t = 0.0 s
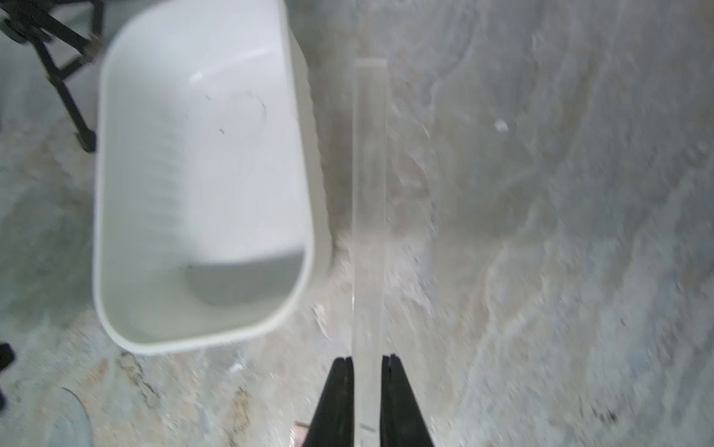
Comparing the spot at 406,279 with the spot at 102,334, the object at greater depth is the spot at 102,334.
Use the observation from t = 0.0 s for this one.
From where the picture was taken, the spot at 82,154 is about thirty-one centimetres away.
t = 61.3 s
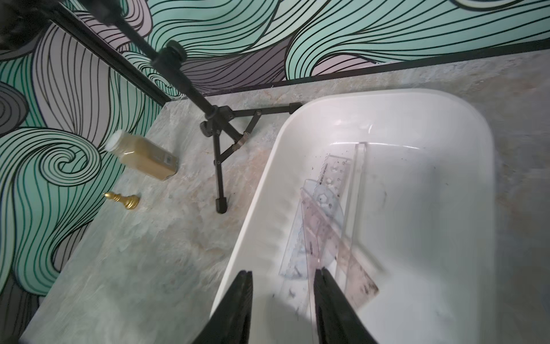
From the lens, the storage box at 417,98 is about seventeen centimetres away.
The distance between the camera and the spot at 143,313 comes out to twenty-seven centimetres.
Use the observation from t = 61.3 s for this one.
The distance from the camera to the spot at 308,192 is twenty-three centimetres.
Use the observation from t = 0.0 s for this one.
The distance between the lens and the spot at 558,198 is twenty-one centimetres.
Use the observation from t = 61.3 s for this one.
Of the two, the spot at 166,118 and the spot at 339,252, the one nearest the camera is the spot at 339,252.
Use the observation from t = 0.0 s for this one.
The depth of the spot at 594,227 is twenty centimetres.
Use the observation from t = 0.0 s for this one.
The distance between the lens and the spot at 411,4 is twenty-five centimetres.
